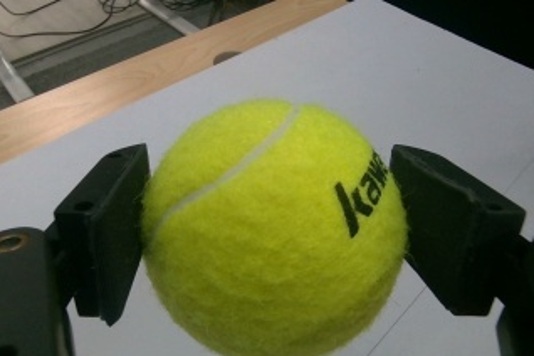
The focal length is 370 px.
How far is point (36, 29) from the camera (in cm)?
172.3
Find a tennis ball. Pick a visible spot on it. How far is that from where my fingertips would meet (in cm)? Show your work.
Where the fingertips would meet: pixel (261, 185), depth ≈ 10.8 cm
Tennis ball: pixel (274, 230), depth ≈ 7.7 cm
Forward = object depth - fingertip depth = 7.7 - 10.8 = -3.1 cm
Right of the fingertips ≈ 0.2 cm
Down from the fingertips ≈ 1.1 cm
Straight-line distance = sqrt(forward^2 + right^2 + down^2) = sqrt((-3.1)^2 + 0.2^2 + 1.1^2) = 3.3 cm
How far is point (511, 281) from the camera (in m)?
0.076
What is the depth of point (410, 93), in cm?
39.4
